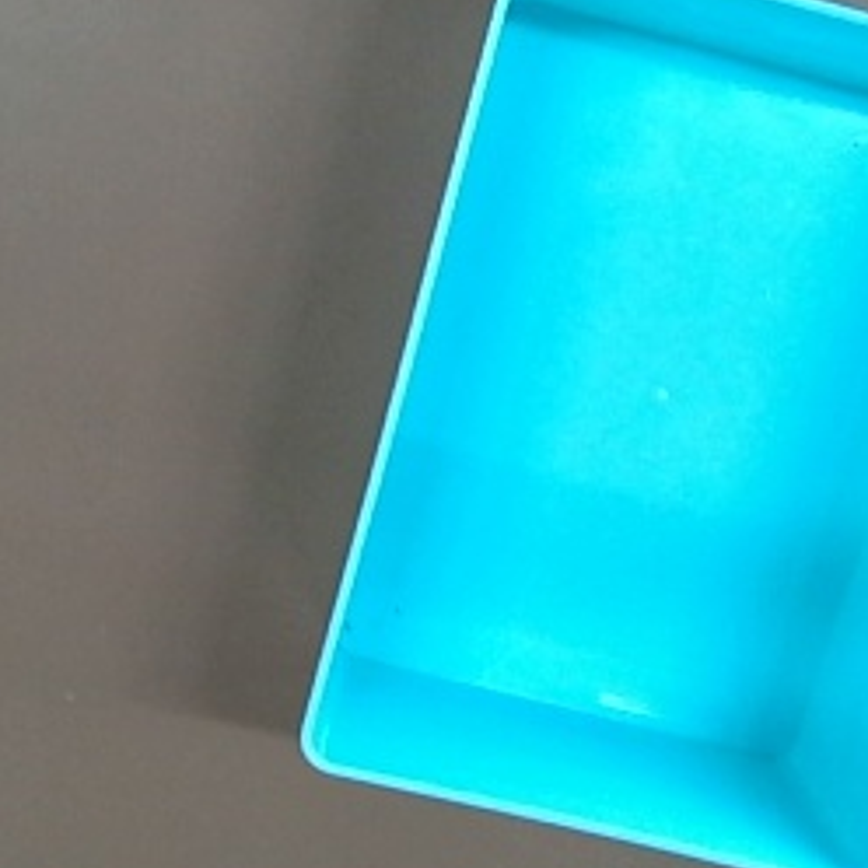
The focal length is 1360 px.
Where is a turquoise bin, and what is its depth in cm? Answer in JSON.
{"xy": [775, 257], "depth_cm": 58.0}
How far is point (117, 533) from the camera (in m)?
0.61
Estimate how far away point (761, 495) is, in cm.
60.0
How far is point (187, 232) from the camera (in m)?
0.58
